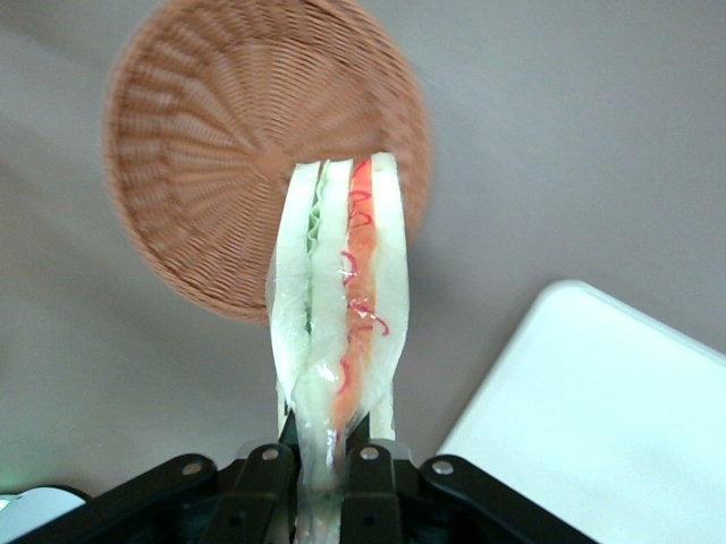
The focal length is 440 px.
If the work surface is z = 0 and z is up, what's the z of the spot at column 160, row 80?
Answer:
29 mm.
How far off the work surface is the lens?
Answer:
429 mm.
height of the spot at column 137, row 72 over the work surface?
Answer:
45 mm.
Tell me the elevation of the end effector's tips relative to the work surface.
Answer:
285 mm.
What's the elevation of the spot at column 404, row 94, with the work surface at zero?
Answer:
58 mm.
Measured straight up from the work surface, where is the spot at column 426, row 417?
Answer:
0 mm.
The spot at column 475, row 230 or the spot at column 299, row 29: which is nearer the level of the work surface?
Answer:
The spot at column 475, row 230.
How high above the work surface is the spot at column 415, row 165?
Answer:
56 mm.
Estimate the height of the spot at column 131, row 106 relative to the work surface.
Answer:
41 mm.
